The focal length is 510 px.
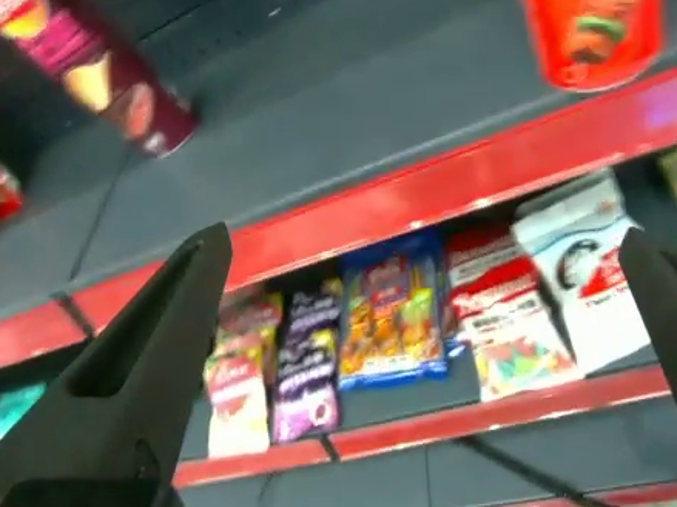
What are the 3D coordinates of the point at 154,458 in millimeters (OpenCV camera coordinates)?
(-31, 35, 87)

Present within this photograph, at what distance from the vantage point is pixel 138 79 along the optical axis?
1.492 ft

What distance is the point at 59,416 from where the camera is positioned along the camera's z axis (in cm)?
7.7

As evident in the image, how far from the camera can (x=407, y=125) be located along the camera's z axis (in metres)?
0.34

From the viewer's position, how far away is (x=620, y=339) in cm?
55.9

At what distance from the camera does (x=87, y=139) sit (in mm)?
661

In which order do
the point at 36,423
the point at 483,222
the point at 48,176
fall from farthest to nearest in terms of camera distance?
the point at 483,222
the point at 48,176
the point at 36,423

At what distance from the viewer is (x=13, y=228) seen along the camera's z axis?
0.60 meters

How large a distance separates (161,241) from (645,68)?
1.144 feet

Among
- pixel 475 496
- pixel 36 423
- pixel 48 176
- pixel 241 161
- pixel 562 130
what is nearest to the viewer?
pixel 36 423

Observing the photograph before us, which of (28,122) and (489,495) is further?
(489,495)

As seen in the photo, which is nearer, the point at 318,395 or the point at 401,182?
the point at 401,182

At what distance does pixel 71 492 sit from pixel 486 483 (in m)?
1.01

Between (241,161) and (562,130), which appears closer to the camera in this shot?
(562,130)

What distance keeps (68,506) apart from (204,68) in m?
0.59

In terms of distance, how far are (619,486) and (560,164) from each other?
0.78 m

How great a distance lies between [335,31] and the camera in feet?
1.58

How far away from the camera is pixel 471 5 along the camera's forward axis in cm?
38.6

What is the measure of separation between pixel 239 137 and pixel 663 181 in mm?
569

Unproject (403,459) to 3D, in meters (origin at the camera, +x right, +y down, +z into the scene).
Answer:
(0.136, 0.432, 1.033)

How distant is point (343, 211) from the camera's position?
34.2 centimetres

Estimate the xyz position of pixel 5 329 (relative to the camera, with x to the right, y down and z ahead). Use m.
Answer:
(-0.298, 0.069, 0.486)

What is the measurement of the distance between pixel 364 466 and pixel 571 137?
0.95 m
